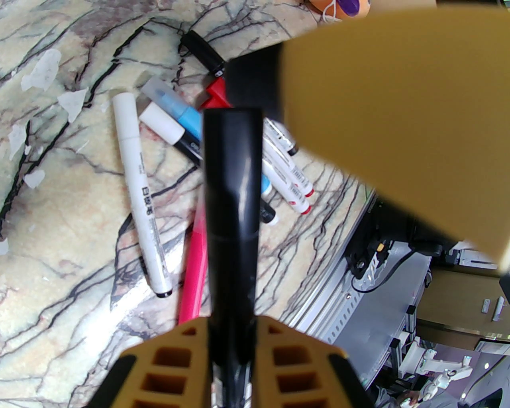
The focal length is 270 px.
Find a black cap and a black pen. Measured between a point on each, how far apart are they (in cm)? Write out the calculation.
Black cap: pixel (233, 159), depth ≈ 5.5 cm
Black pen: pixel (232, 191), depth ≈ 5.8 cm
Gap in the image plane ≈ 0.7 cm
Depth gap = 5.8 − 5.5 = 0.3 cm
Distance = √(gap in the image plane² + depth gap²) = √(0.7² + 0.3²) = 0.8 cm
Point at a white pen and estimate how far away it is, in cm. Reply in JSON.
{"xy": [139, 187], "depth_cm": 16.2}
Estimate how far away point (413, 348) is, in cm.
64.7
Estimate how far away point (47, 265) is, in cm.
13.9
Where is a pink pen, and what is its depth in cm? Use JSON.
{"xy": [194, 271], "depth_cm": 19.1}
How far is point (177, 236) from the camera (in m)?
0.19
